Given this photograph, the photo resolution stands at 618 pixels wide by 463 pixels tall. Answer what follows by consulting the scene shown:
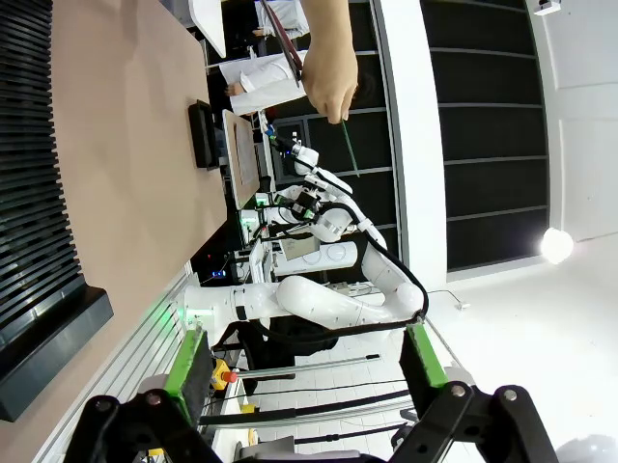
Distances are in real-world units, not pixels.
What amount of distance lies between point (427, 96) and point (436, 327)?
10.226 feet

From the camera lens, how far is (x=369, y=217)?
17.042ft

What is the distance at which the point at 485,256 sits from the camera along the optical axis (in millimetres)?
5310

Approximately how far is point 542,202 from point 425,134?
2.594 m

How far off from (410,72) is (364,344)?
146.03 inches

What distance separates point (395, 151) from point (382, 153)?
19.9cm

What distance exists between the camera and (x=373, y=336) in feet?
14.468

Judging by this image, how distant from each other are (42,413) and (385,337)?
14.602 ft

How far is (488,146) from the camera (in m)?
4.808

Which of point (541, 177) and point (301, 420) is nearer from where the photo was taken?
point (301, 420)

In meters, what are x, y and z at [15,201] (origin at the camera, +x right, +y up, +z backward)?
(-0.240, 0.029, -0.214)

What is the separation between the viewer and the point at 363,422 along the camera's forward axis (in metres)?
2.919

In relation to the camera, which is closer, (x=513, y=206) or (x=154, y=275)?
(x=154, y=275)

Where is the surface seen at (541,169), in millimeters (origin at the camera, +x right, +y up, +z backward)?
(3928, 1141, -4922)

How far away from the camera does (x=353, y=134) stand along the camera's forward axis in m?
4.829

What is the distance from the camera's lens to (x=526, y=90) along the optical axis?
4.549 m

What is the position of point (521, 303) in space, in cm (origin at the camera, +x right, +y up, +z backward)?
(294.4, -92.0, -415.0)

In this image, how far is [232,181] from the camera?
1947mm

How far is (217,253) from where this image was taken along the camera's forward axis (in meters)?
2.207

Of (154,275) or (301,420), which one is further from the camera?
(301,420)

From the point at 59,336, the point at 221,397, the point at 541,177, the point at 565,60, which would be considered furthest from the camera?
the point at 541,177

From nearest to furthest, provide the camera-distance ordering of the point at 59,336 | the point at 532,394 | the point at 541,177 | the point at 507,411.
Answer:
the point at 507,411 → the point at 59,336 → the point at 532,394 → the point at 541,177

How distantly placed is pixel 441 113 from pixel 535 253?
3.049 metres
